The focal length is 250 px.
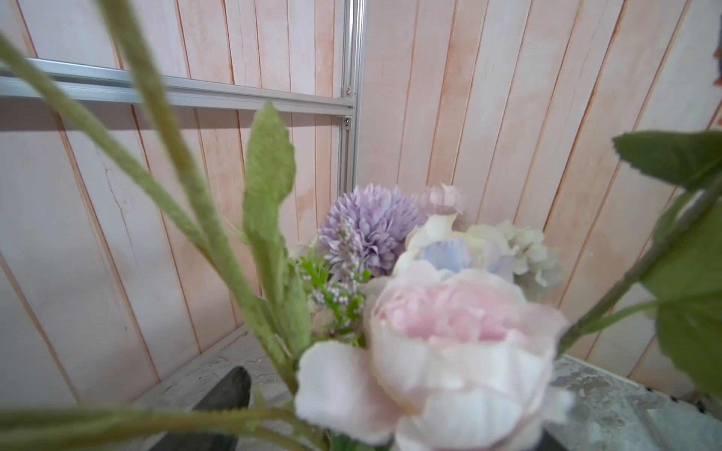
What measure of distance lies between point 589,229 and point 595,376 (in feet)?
0.773

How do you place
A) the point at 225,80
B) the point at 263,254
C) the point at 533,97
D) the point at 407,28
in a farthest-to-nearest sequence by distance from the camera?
1. the point at 407,28
2. the point at 533,97
3. the point at 225,80
4. the point at 263,254

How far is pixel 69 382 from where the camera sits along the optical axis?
0.309 m

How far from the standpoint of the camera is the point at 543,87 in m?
0.438

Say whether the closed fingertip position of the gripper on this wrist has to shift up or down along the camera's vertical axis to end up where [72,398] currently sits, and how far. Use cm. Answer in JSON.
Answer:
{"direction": "down", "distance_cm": 14.2}

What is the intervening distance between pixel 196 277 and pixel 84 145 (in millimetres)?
215

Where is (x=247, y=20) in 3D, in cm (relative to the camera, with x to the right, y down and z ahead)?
(-16.6, -31.0, 39.3)

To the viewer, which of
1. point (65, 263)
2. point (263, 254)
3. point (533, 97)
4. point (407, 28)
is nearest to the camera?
point (263, 254)

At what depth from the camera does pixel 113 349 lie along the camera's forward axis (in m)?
0.340

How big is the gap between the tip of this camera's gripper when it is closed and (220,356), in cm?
42.0

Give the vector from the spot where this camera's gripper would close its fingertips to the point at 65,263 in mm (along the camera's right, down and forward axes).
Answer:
(-328, -18, 193)

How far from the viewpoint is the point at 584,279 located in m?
0.485

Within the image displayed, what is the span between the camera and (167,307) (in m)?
0.390

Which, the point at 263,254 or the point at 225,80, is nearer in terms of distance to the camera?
the point at 263,254

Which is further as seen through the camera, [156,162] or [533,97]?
[533,97]

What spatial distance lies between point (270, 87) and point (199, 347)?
1.476 feet

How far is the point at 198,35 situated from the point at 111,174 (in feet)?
0.684

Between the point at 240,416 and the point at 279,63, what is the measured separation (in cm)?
51.8

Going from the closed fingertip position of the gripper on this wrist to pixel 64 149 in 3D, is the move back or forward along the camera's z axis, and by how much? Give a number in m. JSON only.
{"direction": "forward", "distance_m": 0.175}

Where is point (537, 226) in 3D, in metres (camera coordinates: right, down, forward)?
(0.367, -0.012, 0.502)

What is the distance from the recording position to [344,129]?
0.624m

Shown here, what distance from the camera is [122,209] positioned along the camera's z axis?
1.050 ft

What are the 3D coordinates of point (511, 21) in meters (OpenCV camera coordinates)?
(0.273, -0.340, 0.435)

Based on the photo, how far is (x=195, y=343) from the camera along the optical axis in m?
0.437

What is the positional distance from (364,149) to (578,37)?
42.1cm

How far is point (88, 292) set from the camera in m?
0.309
